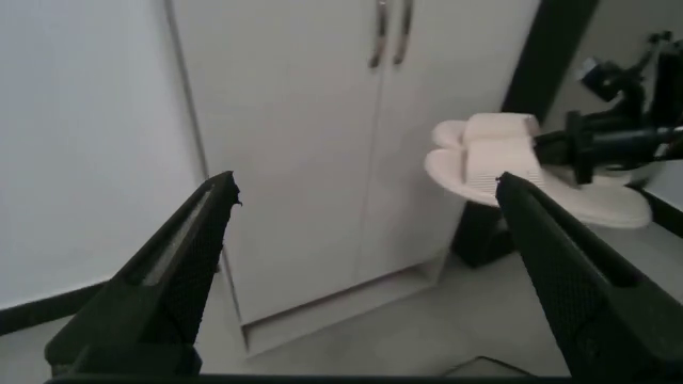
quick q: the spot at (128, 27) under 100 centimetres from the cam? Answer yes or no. yes
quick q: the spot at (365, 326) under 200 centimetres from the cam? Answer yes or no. yes
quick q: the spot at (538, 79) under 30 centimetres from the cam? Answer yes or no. no
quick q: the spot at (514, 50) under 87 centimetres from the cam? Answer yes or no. yes
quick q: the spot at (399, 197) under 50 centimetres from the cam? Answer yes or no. no
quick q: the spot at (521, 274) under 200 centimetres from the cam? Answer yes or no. yes
